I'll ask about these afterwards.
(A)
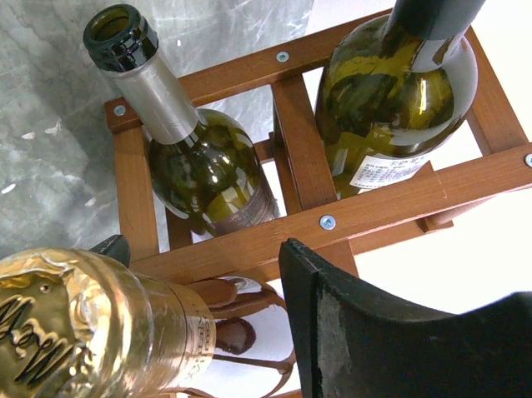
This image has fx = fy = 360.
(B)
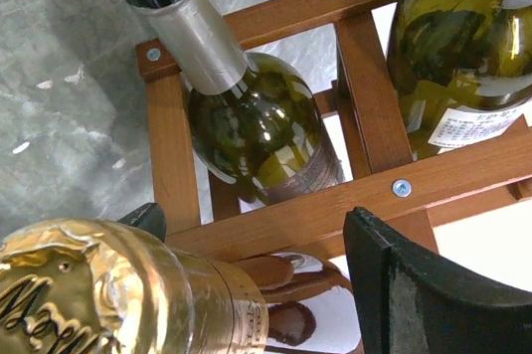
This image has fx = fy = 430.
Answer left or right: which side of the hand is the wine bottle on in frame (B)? right
